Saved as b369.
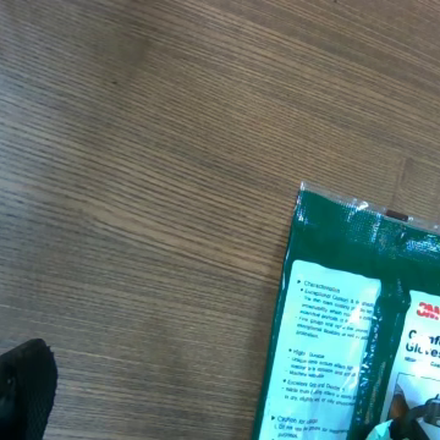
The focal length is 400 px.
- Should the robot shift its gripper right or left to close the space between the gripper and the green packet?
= right
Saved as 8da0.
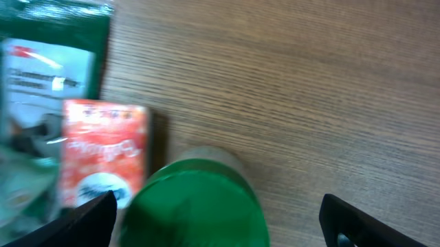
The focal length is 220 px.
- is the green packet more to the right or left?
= left
